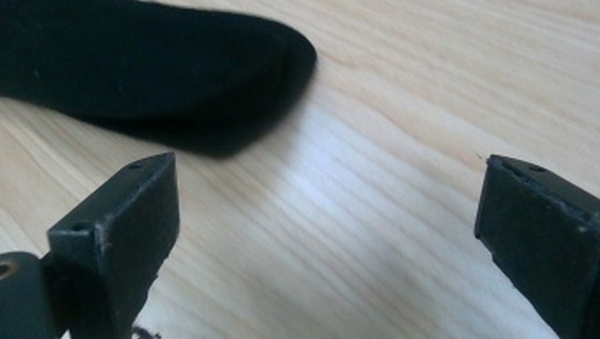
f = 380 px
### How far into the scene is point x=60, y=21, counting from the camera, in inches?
7.4

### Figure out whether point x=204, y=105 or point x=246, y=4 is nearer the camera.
point x=204, y=105

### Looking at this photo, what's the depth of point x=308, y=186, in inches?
5.6

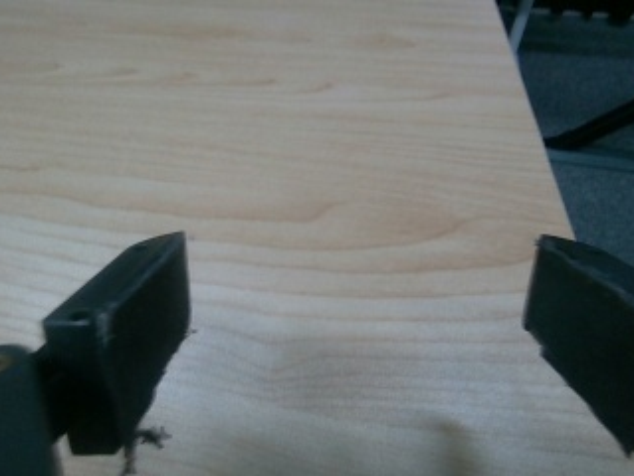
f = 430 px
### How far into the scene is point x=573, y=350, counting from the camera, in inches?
3.1

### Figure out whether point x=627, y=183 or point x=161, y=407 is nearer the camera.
point x=161, y=407

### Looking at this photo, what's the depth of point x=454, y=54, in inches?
10.6

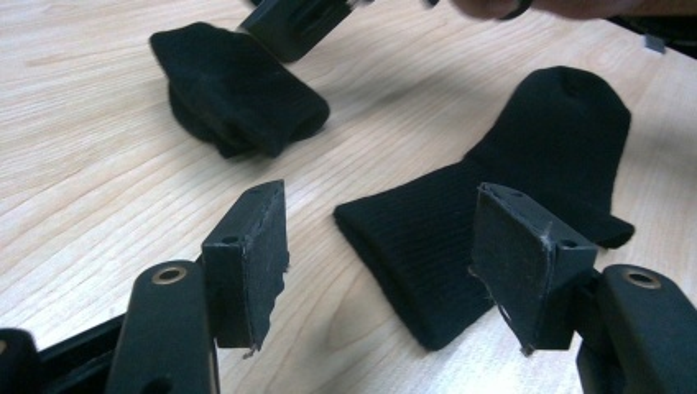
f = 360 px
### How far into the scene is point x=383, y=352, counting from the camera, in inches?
5.2

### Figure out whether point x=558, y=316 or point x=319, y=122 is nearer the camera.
point x=558, y=316

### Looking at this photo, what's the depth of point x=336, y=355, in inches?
5.0

